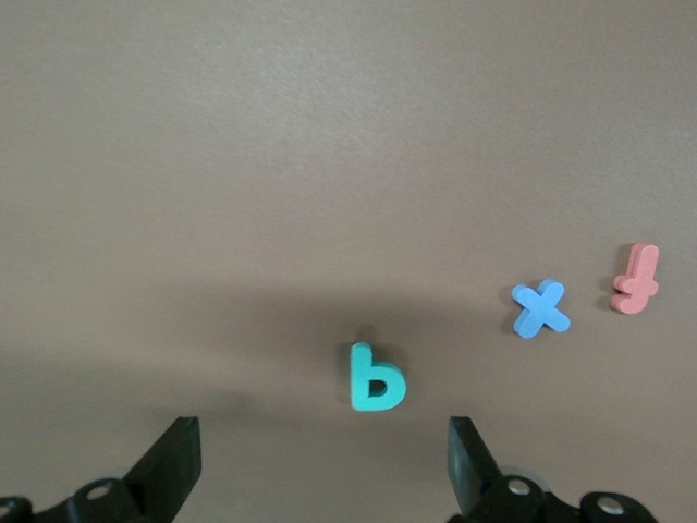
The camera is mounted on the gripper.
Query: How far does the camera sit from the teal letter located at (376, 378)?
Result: about 18.9 centimetres
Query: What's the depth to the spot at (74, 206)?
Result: about 18.2 centimetres
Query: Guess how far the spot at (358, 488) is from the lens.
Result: about 20.5 centimetres
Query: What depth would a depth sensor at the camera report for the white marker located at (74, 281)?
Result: not in view
